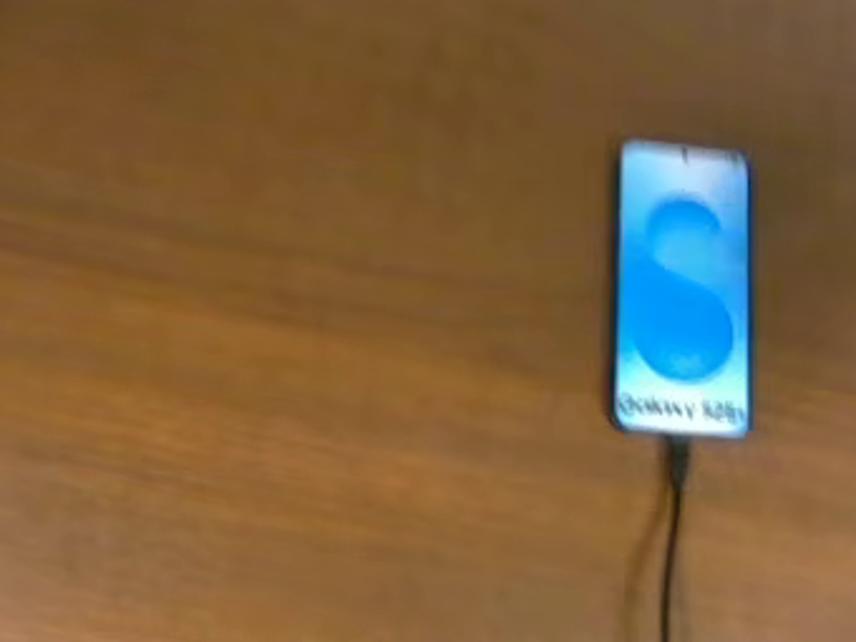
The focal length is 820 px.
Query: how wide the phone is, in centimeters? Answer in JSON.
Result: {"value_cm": 7.2}
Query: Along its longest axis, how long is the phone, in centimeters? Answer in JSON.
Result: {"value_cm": 15.8}
